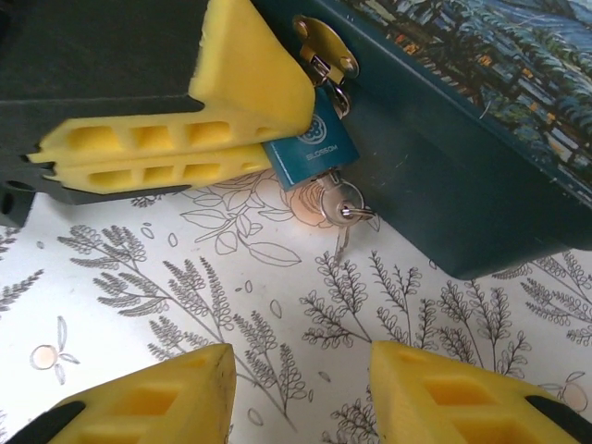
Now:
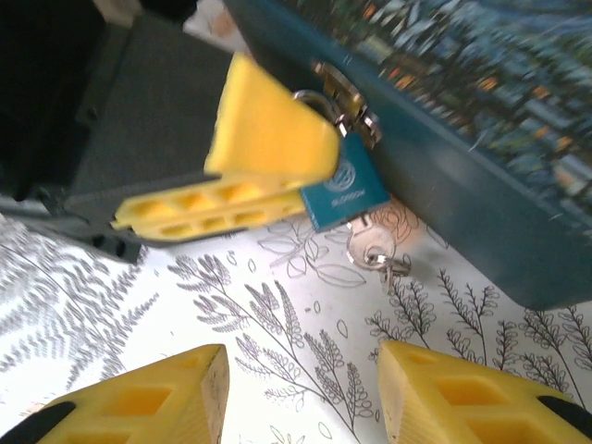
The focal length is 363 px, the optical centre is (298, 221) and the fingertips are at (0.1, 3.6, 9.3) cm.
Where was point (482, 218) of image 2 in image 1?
[447, 193]
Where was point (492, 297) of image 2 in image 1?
[416, 277]
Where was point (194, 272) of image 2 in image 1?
[97, 245]
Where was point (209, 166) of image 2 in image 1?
[194, 90]
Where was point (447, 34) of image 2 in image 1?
[443, 10]
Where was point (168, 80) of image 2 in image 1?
out of view
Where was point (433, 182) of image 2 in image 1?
[402, 159]
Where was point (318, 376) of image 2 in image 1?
[249, 360]
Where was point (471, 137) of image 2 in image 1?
[479, 106]
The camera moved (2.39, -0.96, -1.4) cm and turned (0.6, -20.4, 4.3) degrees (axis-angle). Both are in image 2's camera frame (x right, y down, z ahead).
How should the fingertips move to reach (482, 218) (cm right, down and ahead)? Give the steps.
In image 1: (447, 193)
Lens distortion: small
With the camera's turn undone = (447, 193) rotated by (-0.6, 20.4, -4.3) degrees = (629, 171)
Parallax in x = 629 - 482 = 147 px
Pixels from centre = 629 - 298 = 331 px
Depth = (focal length * move right - pixels from centre * move ahead) / parallax = (363 * 2.39 - 331 * (-1.4)) / 147 = (867.57 - (-463.4)) / 147 = 1330.97 / 147 = 9.1 cm
Right of the camera = (x - centre x) * depth / focal length = (482 - 298) * 9.1 / 363 = 4.6 cm
Down from the camera = (y - centre y) * depth / focal length = (218 - 221) * 9.1 / 363 = -0.1 cm
From the fingertips = (right, down, depth) - fingertips = (4.6, -0.1, 9.1) - (0.1, 3.6, 9.3) = (4.5, -3.7, -0.2) cm
Between the fingers? no
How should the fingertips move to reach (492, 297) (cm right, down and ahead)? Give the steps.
In image 1: (416, 277)
Lens distortion: small
With the camera's turn undone = (416, 277) rotated by (-0.6, 20.4, -4.3) degrees = (591, 277)
Parallax in x = 591 - 492 = 99 px
Pixels from centre = 591 - 298 = 293 px
Depth = (focal length * move right - pixels from centre * move ahead) / parallax = (363 * 2.39 - 293 * (-1.4)) / 99 = (867.57 - (-410.2)) / 99 = 1277.77 / 99 = 12.9 cm
Right of the camera = (x - centre x) * depth / focal length = (492 - 298) * 12.9 / 363 = 6.9 cm
Down from the camera = (y - centre y) * depth / focal length = (297 - 221) * 12.9 / 363 = 2.7 cm
From the fingertips = (right, down, depth) - fingertips = (6.9, 2.7, 12.9) - (0.1, 3.6, 9.3) = (6.8, -0.9, 3.6) cm
Between the fingers? no
